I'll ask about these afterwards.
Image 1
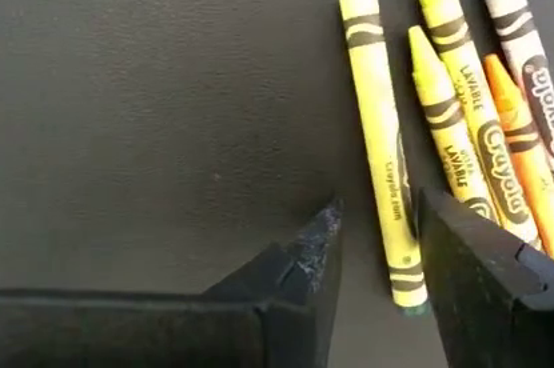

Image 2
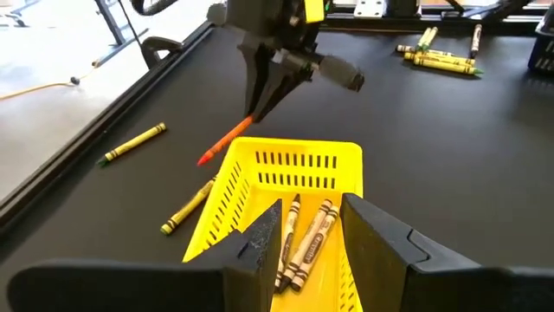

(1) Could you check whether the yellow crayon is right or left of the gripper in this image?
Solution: Left
